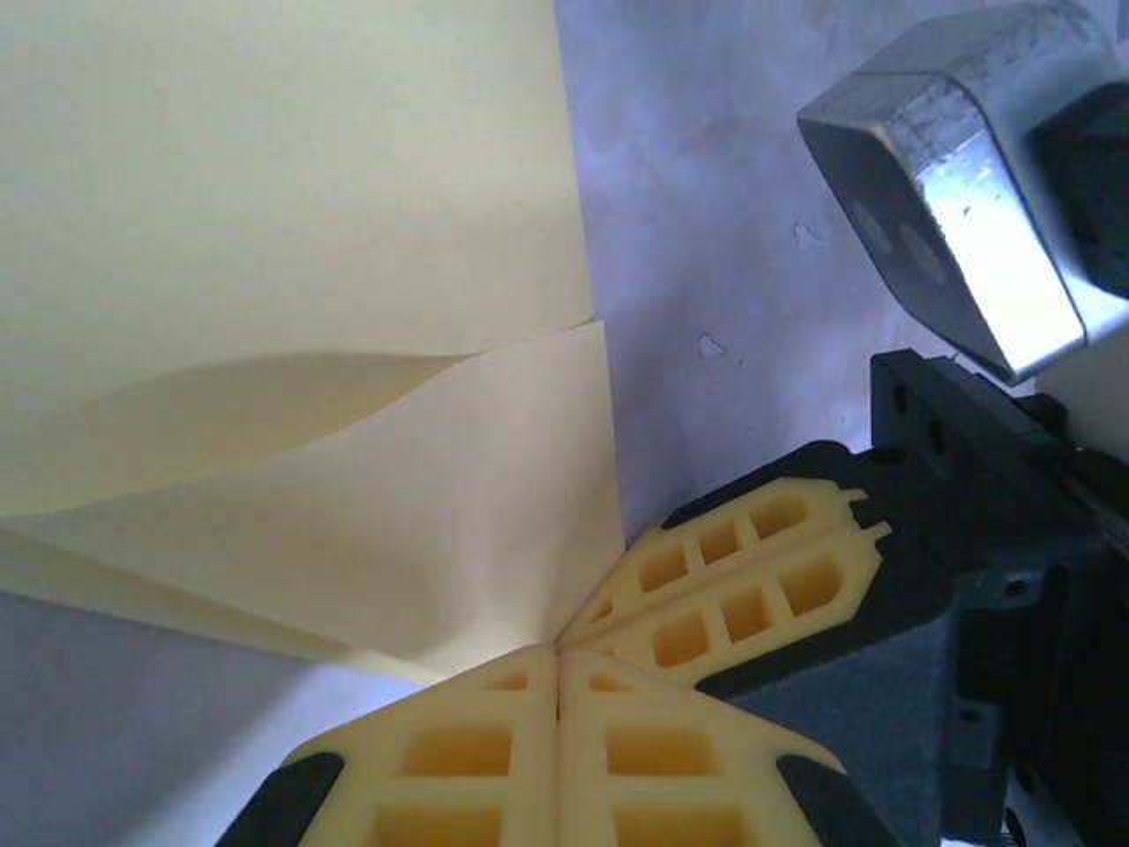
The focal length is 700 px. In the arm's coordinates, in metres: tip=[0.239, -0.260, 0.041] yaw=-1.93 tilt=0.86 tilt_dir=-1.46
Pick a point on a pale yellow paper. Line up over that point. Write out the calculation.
Pale yellow paper: pixel (436, 537)
Going straight down, the gripper lands at: (435, 627)
Gap right in the image: about 0.001 m
Gap up in the image: about 0.015 m
Image right, in the arm's axes = (cos(yaw), sin(yaw)) = (cos(-1.93), sin(-1.93)) = (-0.352, -0.936)
Image up, in the arm's axes = (-sin(yaw), cos(yaw)) = (0.936, -0.352)
Move = gap right * image right + gap up * image up = 0.001 * (-0.352, -0.936) + 0.015 * (0.936, -0.352) = (0.014, -0.006) m
New position = tip + move = (0.239, -0.260) + (0.014, -0.006) = (0.253, -0.266) m
Distance to move = sqrt(0.014^2 + (-0.006)^2) = 0.015 m
Lined up before moving (within 0.02 m)? 0.015 < 0.02, so yes
